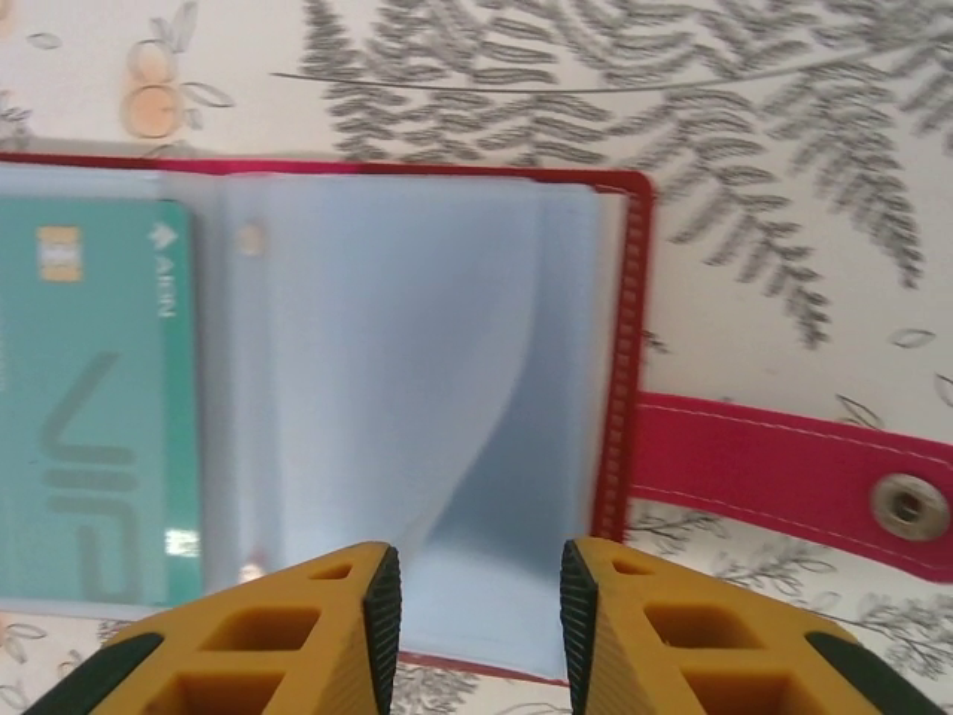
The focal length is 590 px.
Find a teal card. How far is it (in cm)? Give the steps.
Position in the image: (90, 402)
Endpoints: (100, 200), (100, 604)
Size in the image = 604 − 200 = 404 px
Real size ≈ 8.8 cm
Depth = focal length × real size / size in the image = 590 × 8.8 / 404 = 12.9 cm
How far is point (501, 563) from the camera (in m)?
0.123
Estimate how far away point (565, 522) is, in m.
0.121
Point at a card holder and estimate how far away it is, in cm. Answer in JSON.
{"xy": [633, 343], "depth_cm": 11.5}
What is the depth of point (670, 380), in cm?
11.6
